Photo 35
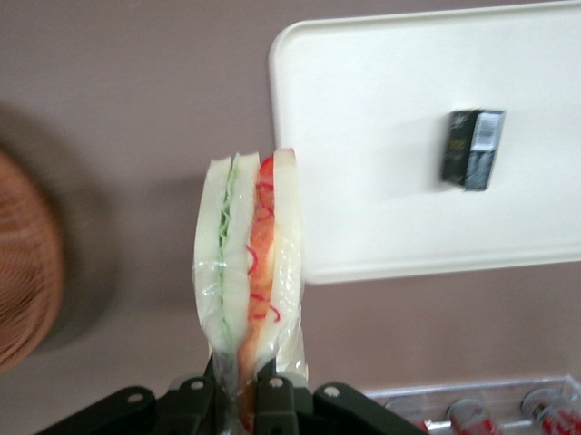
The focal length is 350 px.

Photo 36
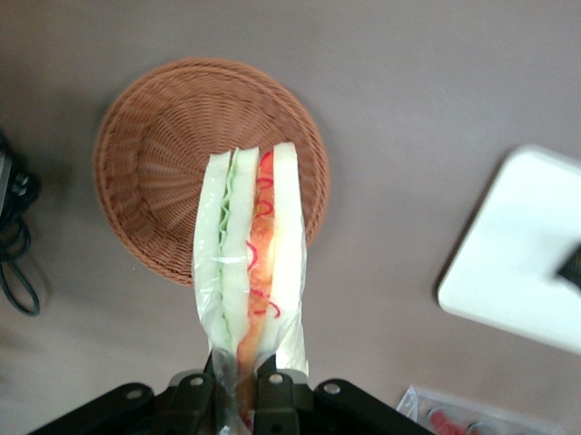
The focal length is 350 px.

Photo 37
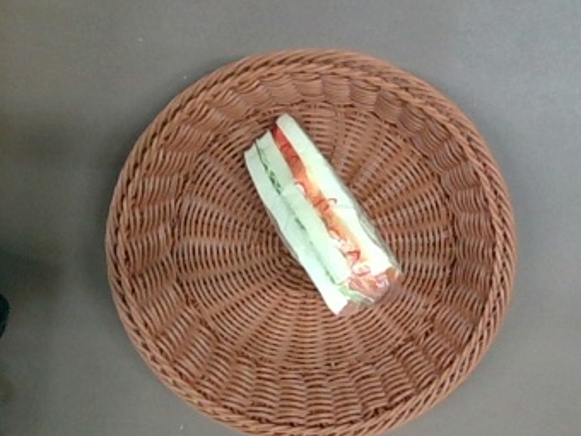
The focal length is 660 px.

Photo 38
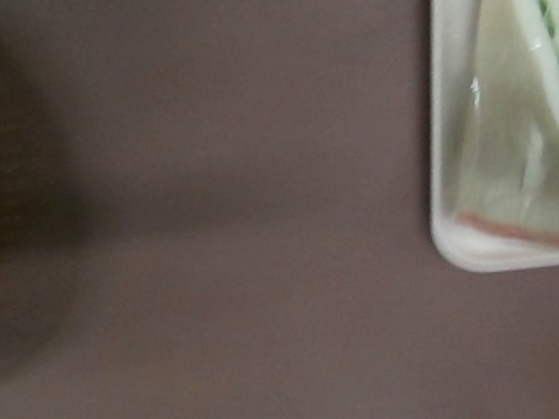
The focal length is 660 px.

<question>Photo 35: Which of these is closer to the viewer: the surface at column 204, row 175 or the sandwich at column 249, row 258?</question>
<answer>the sandwich at column 249, row 258</answer>
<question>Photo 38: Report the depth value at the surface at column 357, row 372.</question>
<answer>around 42.0 cm</answer>
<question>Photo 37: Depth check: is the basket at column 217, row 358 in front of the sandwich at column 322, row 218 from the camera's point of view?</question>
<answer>no</answer>
